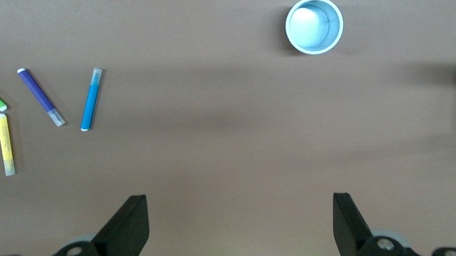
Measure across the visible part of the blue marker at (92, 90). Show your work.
Physical span ≈ 13.2 cm
Edges: (84, 131), (98, 67)
Span in pixels = √((98 - 84)² + (131 - 67)²) = 66 px
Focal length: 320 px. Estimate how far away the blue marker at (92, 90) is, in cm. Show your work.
Depth = focal length × physical span / span in pixels = 320 × 13.2 / 66 = 64.0 cm
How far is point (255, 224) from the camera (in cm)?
67.3
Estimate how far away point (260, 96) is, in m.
0.617
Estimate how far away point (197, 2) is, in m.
0.584
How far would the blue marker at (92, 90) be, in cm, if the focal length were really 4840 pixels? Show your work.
Depth = focal length × physical span / span in pixels = 4840 × 13.2 / 66 = 968.0 cm
